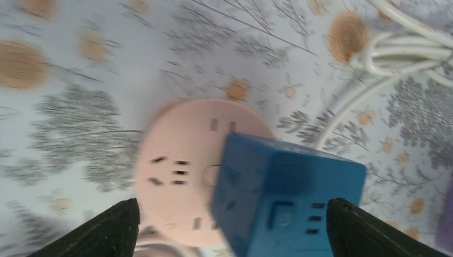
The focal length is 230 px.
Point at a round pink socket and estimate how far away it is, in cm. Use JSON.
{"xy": [180, 152], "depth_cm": 14.4}
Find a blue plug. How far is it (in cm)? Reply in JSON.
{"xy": [280, 179], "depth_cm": 9.9}
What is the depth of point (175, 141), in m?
0.142
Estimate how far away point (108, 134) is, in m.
0.157
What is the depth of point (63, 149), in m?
0.149
